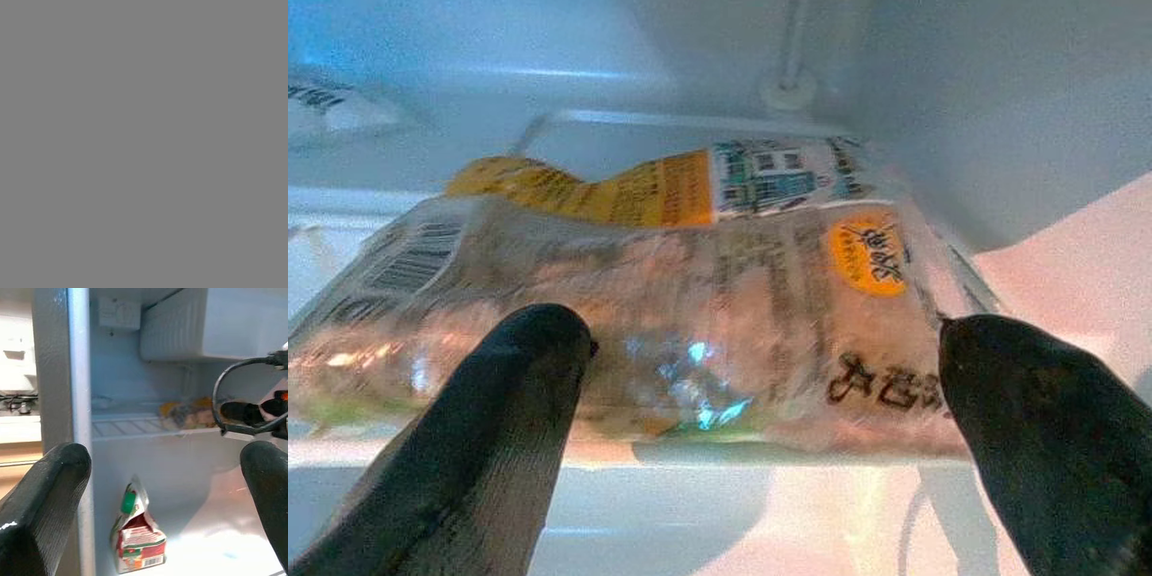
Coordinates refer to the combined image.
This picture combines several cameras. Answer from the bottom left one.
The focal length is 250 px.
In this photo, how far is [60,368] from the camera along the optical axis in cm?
18.4

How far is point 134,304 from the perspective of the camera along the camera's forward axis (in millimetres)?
463

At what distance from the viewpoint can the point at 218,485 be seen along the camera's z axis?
46.8 centimetres

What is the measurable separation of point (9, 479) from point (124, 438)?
16.23 inches

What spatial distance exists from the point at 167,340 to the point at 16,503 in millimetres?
403

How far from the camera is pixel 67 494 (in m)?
0.079

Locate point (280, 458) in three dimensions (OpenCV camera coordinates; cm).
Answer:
(4.4, 0.9, 7.8)

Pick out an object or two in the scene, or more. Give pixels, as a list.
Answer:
- wire shelf (127, 427)

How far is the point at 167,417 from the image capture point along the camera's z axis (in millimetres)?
415

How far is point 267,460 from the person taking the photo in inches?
3.29

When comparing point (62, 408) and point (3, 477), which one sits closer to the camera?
point (62, 408)

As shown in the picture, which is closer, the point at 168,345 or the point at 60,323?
the point at 60,323

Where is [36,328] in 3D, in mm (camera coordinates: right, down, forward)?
(-80, -77, 181)

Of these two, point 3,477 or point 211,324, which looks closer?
point 211,324

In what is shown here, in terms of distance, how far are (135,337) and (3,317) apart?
0.608m

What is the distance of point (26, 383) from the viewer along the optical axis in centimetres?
78.8

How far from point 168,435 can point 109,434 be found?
87 millimetres

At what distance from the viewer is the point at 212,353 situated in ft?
1.108
